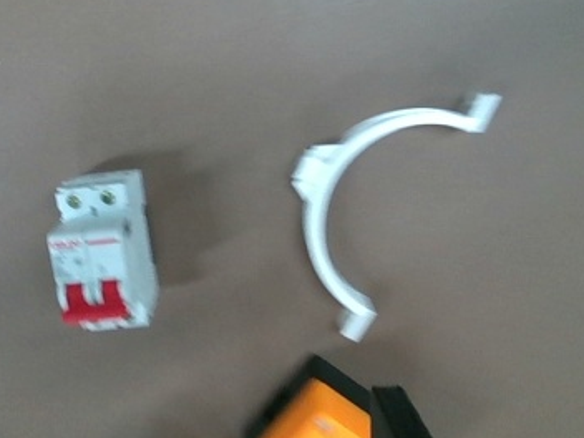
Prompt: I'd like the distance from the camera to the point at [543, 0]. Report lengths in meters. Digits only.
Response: 0.34

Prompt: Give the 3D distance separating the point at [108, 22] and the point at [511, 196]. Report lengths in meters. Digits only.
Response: 0.24

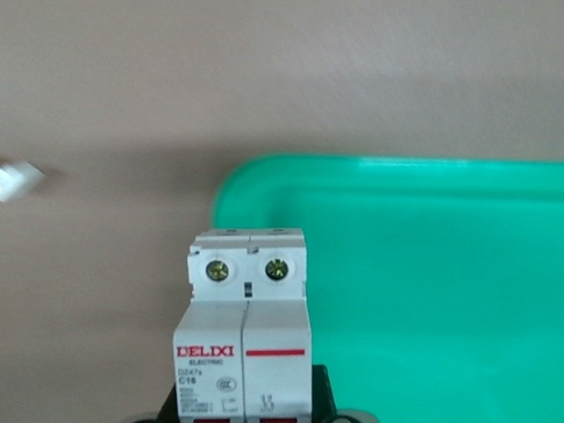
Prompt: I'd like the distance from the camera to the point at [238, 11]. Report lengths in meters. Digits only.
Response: 0.24

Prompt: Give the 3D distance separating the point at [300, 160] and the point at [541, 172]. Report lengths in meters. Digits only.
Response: 0.13

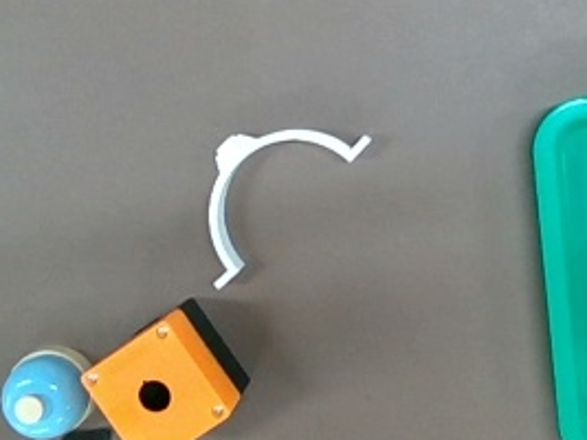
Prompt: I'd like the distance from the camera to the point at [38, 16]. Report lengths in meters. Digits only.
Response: 0.63

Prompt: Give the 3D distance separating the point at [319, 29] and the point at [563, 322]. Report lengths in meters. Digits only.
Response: 0.27

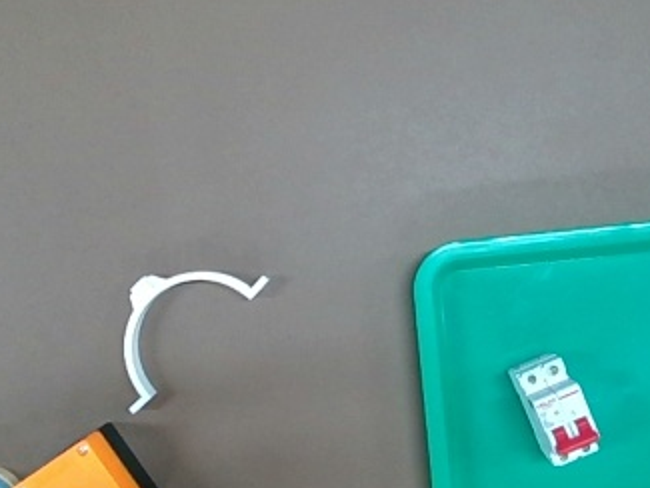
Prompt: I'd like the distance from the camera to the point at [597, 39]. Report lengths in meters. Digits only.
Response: 0.60

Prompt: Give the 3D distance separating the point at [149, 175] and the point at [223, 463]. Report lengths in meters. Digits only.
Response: 0.24

